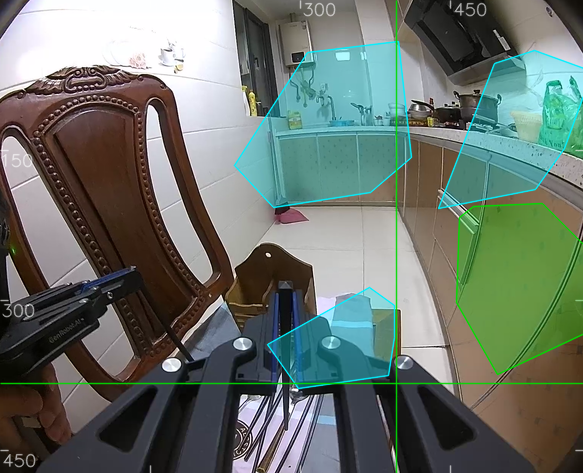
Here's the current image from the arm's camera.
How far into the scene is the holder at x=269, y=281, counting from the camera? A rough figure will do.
The distance from the camera to the holder at x=269, y=281 is 0.4 m.

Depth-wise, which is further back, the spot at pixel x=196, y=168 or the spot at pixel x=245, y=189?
Depth comparison of the spot at pixel x=196, y=168 and the spot at pixel x=245, y=189: the farther is the spot at pixel x=245, y=189.

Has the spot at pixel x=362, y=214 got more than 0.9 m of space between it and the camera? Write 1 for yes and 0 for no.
1

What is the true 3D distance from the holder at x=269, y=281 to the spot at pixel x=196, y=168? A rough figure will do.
The holder at x=269, y=281 and the spot at pixel x=196, y=168 sit about 0.9 m from each other.

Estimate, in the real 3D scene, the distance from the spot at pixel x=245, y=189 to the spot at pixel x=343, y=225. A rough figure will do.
distance from the spot at pixel x=245, y=189 to the spot at pixel x=343, y=225 is roughly 0.9 m

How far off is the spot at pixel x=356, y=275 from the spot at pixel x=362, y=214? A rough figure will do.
Measured in 3D, the distance from the spot at pixel x=362, y=214 to the spot at pixel x=356, y=275 is 0.9 m.

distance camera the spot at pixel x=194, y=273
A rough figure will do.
Relative to the camera, the spot at pixel x=194, y=273 sits at a depth of 1.1 m.

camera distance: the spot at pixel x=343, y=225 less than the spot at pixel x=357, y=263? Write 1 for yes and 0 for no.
0

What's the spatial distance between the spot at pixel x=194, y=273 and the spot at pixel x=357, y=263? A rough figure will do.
distance from the spot at pixel x=194, y=273 to the spot at pixel x=357, y=263 is roughly 0.9 m

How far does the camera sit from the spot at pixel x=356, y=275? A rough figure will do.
Judging by eye, the spot at pixel x=356, y=275 is 1.3 m from the camera.

